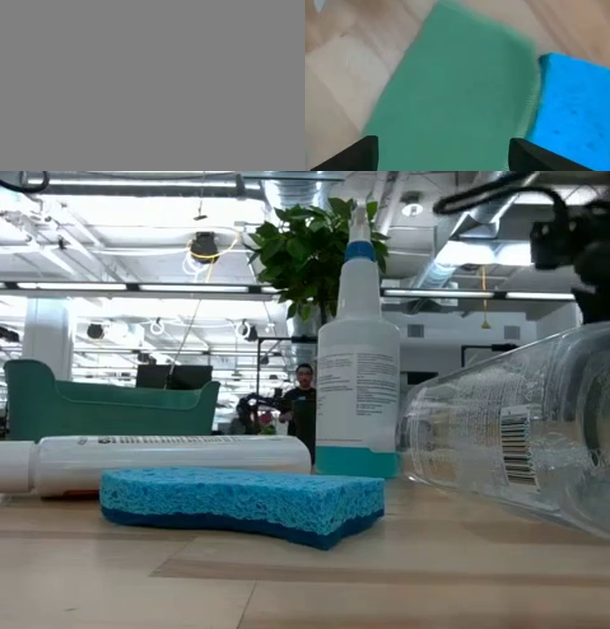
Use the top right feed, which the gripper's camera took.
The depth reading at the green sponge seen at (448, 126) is 19.7cm.
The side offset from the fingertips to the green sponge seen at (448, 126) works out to 1.1cm to the right.
